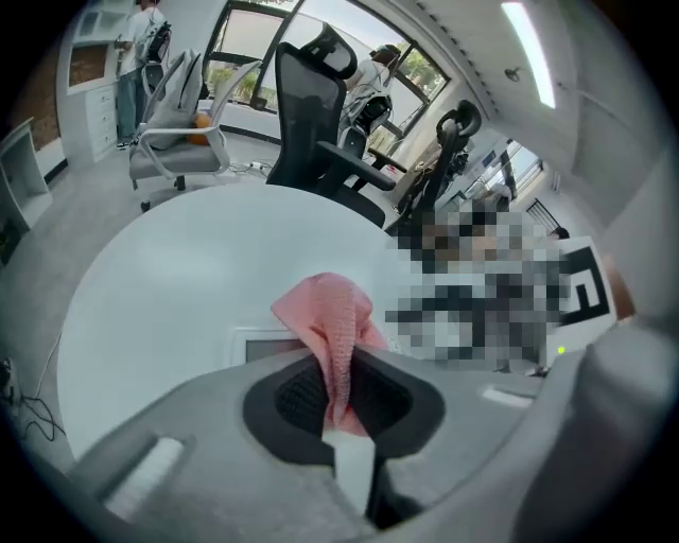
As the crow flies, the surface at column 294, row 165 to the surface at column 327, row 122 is 326 mm.
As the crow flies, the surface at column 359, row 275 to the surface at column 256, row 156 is 2179 mm.
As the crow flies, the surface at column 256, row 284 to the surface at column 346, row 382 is 108 mm.
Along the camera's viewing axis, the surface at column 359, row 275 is 206 mm out.
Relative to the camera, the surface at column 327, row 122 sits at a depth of 620 mm.
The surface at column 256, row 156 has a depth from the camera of 1569 mm.
